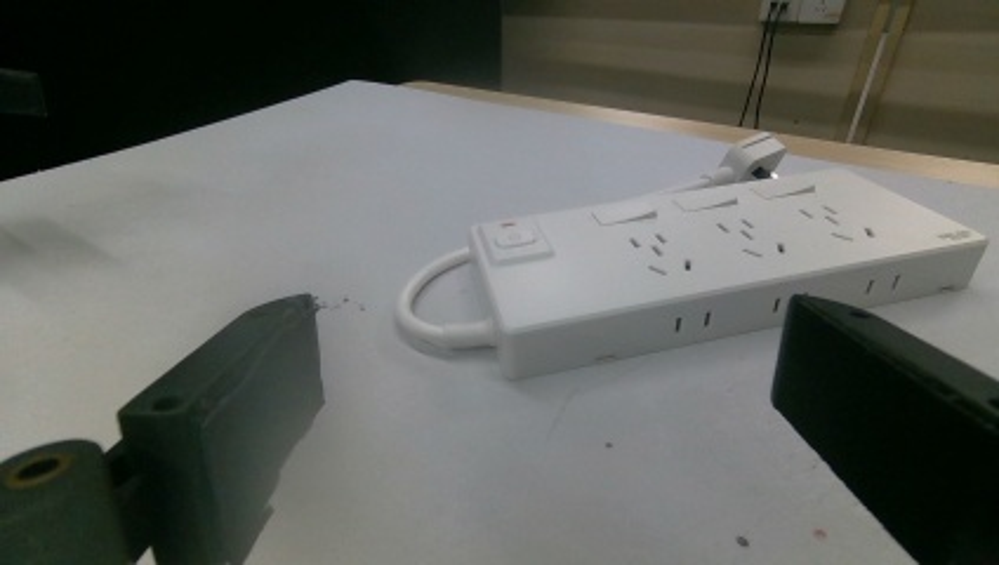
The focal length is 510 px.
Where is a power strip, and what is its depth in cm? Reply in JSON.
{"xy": [719, 267], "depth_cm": 21.0}
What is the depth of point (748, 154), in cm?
28.5
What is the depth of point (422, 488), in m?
0.163
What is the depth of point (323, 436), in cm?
18.3
